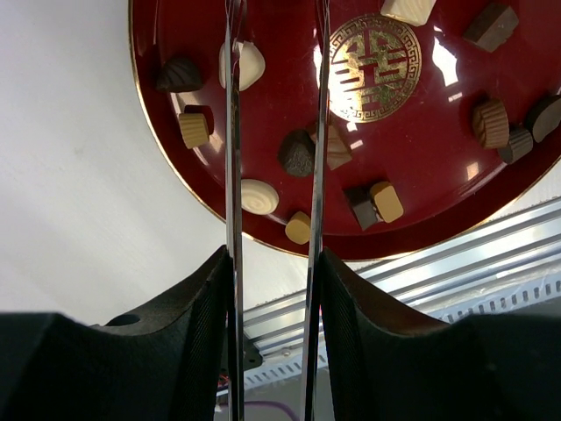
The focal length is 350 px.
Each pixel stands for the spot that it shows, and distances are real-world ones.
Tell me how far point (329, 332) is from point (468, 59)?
21.8cm

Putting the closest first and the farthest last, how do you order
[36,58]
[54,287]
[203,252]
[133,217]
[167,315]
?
[167,315] < [36,58] < [133,217] < [203,252] < [54,287]

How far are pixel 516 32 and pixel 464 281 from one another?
233 millimetres

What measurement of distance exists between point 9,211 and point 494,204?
40.9cm

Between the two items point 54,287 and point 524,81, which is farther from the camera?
point 54,287

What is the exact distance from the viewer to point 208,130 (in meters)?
0.25

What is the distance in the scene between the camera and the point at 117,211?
0.30m

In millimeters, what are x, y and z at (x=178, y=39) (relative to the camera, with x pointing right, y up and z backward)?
(-67, 112, -221)

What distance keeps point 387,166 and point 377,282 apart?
0.14 m

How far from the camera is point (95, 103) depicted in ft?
0.81

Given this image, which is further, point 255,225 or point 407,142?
point 255,225

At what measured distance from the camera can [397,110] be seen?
0.815ft

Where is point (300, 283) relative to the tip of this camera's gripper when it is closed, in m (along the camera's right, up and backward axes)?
(0.023, -0.055, -0.203)

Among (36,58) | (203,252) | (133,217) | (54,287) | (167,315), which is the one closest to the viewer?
(167,315)

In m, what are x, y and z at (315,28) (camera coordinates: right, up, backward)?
(0.022, 0.118, -0.219)

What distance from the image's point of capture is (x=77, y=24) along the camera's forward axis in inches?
8.63

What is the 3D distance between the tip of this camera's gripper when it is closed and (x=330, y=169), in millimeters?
142

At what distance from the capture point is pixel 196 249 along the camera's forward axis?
1.069ft

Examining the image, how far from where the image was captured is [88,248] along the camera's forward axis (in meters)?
0.32

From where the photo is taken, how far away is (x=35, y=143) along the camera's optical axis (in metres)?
0.26

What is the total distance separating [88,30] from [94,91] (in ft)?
0.13

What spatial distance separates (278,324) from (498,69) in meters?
0.31

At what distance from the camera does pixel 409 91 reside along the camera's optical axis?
0.792 feet

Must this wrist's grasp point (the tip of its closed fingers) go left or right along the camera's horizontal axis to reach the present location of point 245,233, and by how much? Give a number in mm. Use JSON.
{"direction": "left", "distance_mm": 26}

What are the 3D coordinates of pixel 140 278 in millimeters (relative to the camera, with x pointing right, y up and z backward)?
(-142, -67, -347)

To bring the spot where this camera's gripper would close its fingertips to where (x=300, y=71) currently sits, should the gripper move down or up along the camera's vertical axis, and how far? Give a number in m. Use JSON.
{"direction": "up", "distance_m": 0.114}

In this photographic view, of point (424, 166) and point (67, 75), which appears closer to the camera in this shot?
point (67, 75)
